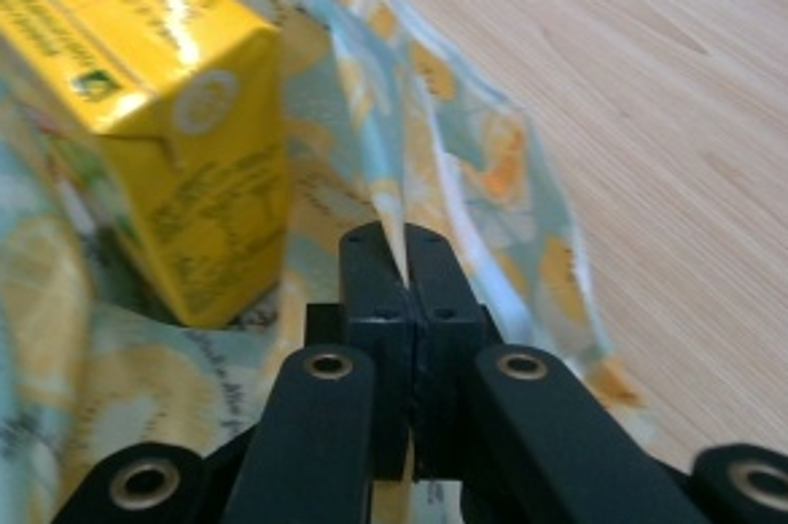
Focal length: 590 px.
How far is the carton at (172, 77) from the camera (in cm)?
10.9
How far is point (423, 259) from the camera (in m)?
0.093
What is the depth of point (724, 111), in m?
0.249
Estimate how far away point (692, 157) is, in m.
0.236
